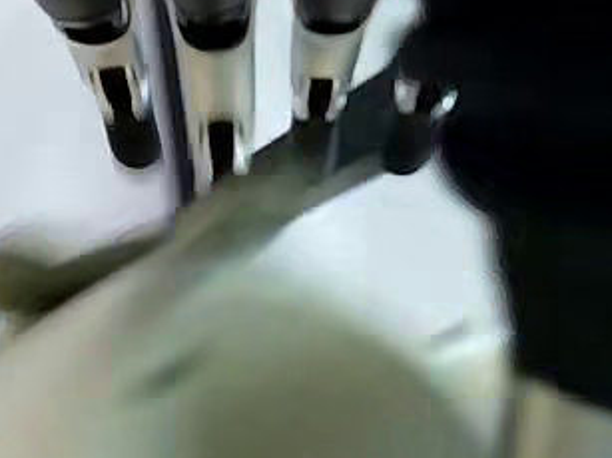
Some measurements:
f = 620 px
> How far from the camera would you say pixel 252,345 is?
10.4cm.
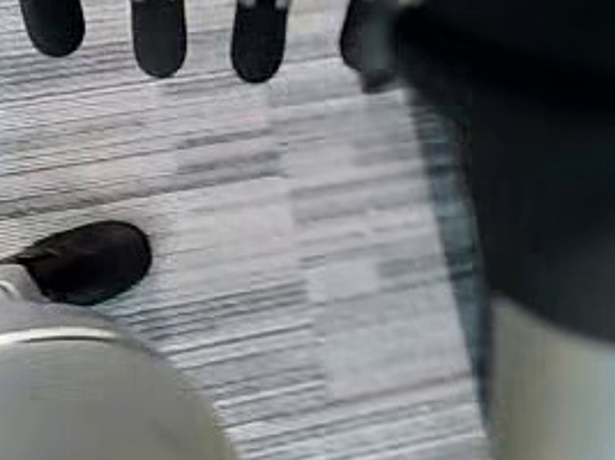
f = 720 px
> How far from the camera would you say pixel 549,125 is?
7.1cm.
